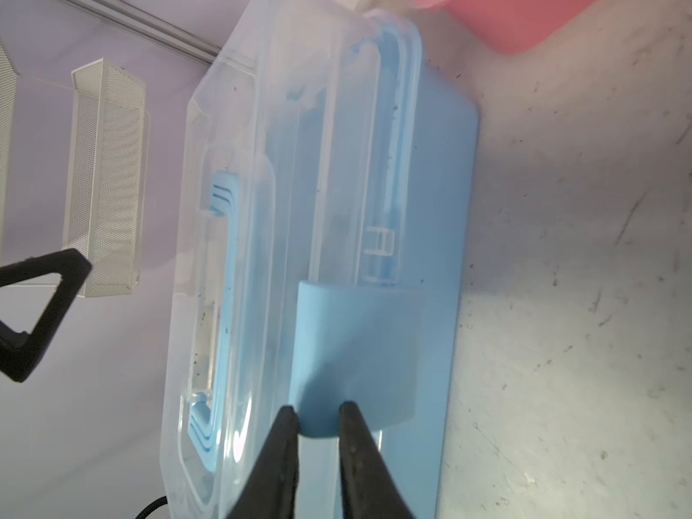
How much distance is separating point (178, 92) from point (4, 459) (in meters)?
0.681

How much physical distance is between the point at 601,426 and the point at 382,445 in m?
0.091

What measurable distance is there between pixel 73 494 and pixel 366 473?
738 millimetres

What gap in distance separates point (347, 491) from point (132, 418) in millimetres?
677

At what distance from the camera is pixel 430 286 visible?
6.31 inches

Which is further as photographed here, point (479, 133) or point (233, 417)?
point (479, 133)

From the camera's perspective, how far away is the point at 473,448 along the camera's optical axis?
16.8cm

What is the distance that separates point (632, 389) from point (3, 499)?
2.638 ft

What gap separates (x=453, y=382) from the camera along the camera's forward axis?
17.8 cm

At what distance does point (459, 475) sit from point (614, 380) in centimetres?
9.2

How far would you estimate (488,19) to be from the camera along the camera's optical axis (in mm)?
134

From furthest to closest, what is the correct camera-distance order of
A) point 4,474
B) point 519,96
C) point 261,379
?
point 4,474 > point 519,96 > point 261,379

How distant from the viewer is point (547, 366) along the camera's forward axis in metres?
0.146

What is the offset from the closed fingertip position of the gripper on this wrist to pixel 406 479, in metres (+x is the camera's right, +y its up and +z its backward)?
(0.041, -0.060, -0.065)

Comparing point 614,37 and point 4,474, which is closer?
point 614,37

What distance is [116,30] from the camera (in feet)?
1.627

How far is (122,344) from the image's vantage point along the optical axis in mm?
518

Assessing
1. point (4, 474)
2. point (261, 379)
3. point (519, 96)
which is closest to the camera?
point (261, 379)

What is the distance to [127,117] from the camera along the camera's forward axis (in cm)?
43.1

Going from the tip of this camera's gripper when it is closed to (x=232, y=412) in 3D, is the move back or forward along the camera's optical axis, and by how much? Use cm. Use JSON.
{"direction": "forward", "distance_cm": 2.3}

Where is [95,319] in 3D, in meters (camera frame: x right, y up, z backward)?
(-0.462, -0.104, -0.490)

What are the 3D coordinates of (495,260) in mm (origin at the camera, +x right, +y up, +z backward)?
(79, 0, -165)

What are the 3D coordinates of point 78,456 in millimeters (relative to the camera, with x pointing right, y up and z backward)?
(-488, -334, -484)

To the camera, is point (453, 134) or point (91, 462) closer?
point (453, 134)

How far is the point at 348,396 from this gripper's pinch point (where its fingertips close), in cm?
1.3

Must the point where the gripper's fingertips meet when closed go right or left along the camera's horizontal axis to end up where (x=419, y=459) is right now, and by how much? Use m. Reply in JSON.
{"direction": "right", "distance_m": 0.049}

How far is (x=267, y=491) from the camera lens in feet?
0.200
